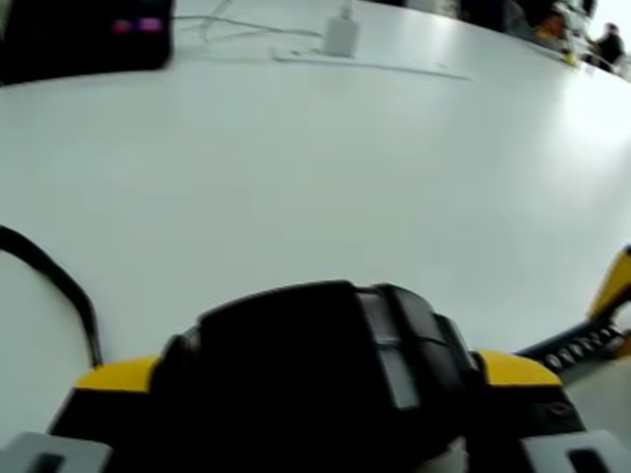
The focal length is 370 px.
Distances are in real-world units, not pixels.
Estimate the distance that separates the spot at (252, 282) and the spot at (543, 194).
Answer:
0.266 metres
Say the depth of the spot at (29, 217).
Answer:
Close to 0.183 metres.
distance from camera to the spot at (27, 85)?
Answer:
Roughly 0.305 metres.
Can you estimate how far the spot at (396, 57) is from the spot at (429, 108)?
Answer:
0.180 metres or so.
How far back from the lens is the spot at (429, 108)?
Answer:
Estimated at 0.385 metres.
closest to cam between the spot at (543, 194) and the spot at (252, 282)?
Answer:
The spot at (252, 282), by the look of it.
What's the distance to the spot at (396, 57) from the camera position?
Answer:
It's 0.511 metres away.
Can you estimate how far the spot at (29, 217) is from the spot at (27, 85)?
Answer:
I get 0.249 metres.
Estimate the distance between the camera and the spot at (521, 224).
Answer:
Maybe 0.253 metres.
